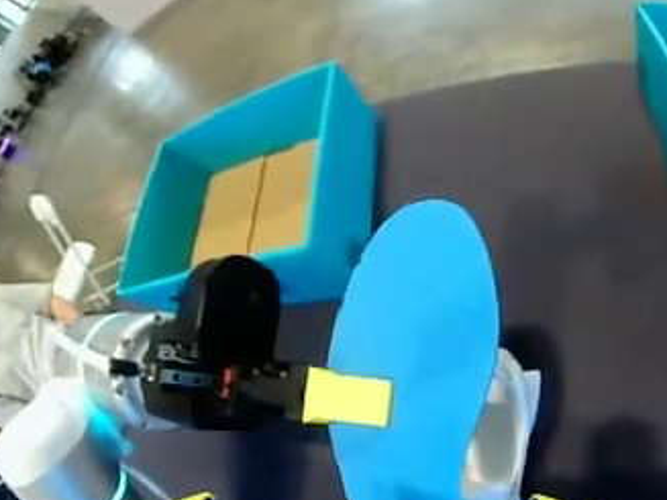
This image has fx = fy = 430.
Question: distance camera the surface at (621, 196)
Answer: 0.426 meters.

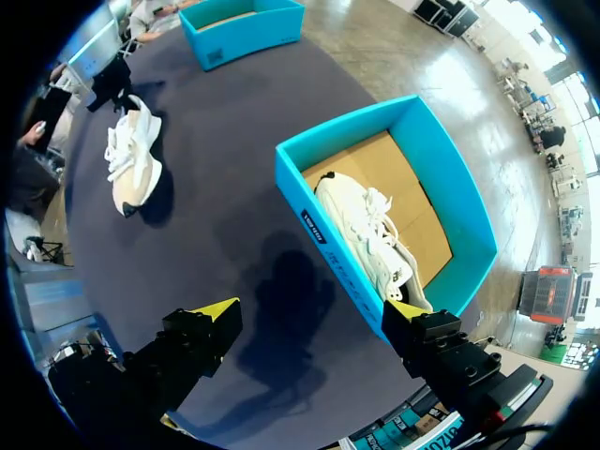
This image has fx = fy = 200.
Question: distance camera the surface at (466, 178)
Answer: 0.286 meters.

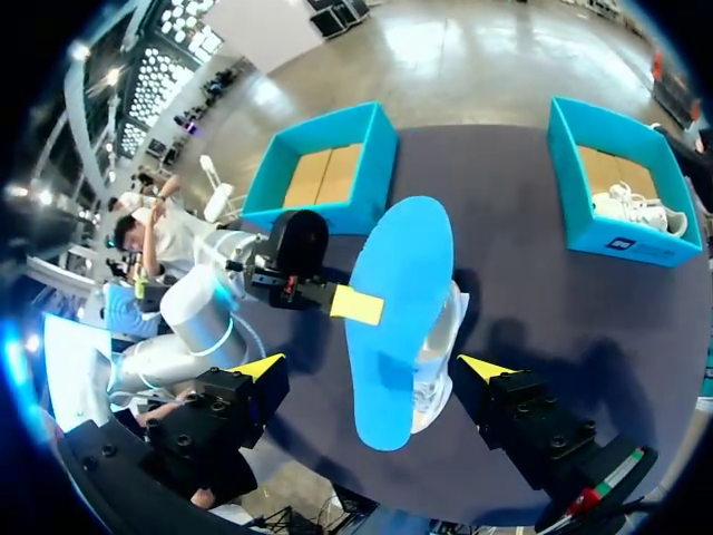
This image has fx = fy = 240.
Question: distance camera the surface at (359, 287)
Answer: 0.207 meters.

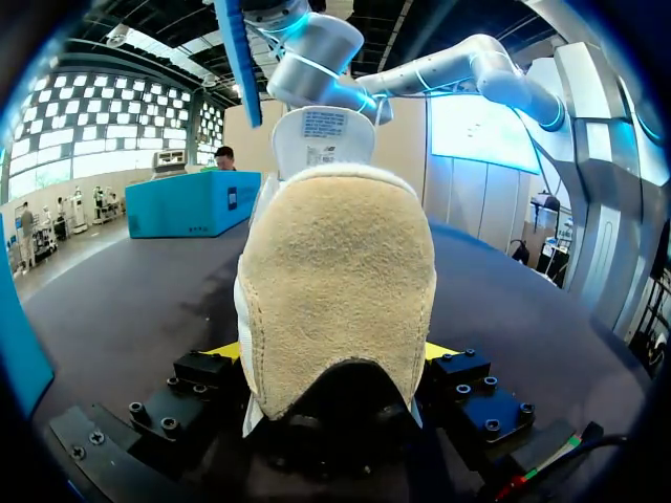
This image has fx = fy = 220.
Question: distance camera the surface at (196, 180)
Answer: 0.372 meters.

